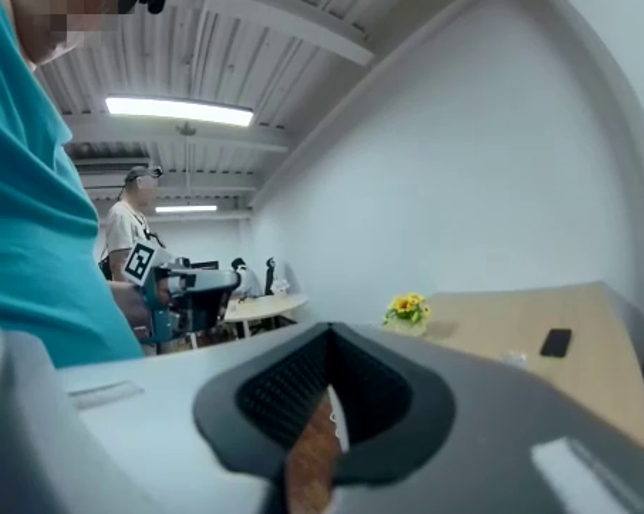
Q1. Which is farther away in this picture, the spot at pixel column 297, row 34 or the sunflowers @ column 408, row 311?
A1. the spot at pixel column 297, row 34

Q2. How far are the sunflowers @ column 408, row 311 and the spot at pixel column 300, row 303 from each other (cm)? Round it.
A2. 124 centimeters

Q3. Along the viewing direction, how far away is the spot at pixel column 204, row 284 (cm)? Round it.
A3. 29 centimeters

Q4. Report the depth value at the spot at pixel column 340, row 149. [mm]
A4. 1944 millimeters

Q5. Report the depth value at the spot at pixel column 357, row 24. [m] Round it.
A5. 1.12 meters

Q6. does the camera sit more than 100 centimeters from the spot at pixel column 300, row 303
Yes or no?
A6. yes

